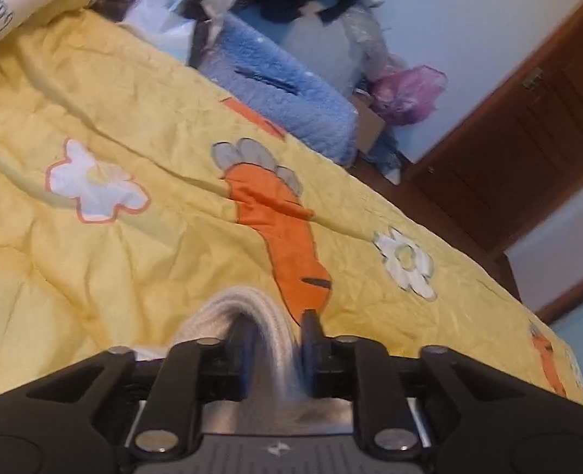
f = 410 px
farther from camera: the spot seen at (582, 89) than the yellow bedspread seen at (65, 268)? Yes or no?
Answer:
Yes
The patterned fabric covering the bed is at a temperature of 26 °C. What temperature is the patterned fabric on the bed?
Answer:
26 °C
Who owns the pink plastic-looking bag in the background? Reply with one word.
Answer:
Unknown
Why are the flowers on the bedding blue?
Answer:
The flowers on the bedding are actually white, not blue.
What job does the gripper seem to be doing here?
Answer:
Handling a whitish cloth on a bed
